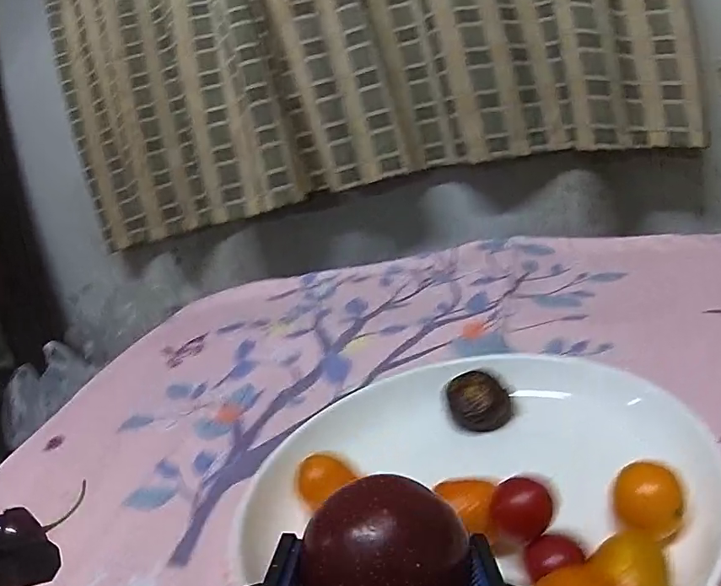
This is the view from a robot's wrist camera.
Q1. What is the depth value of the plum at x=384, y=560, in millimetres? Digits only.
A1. 92

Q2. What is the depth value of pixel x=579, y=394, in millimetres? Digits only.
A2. 306

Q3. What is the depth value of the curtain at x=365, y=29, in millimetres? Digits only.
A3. 917

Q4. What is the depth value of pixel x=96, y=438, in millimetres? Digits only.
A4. 457

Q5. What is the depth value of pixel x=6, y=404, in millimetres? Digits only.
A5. 1106

